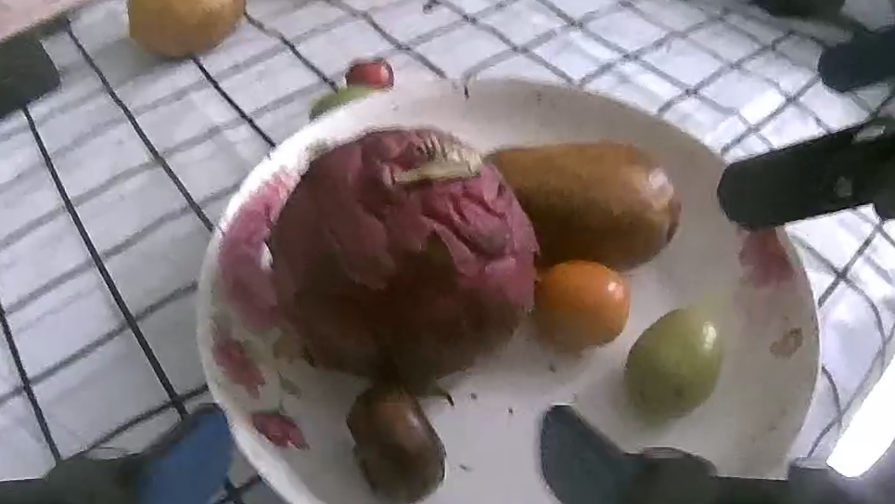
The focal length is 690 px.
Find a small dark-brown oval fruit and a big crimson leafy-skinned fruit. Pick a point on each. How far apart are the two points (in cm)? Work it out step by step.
Small dark-brown oval fruit: at (394, 443), depth ≈ 17.1 cm
Big crimson leafy-skinned fruit: at (402, 255), depth ≈ 17.0 cm
Offset in the image plane ≈ 4.7 cm
Depth offset = 17.1 - 17.0 = 0.1 cm
Distance = sqrt(offset in the image plane^2 + depth offset^2) = sqrt(4.7^2 + 0.1^2) = 4.7 cm
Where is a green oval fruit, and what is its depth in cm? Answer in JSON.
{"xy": [675, 362], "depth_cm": 19.1}
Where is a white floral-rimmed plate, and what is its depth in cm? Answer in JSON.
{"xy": [754, 432], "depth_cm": 18.4}
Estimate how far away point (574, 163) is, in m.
0.228
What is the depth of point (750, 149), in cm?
29.2
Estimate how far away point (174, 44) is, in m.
0.338
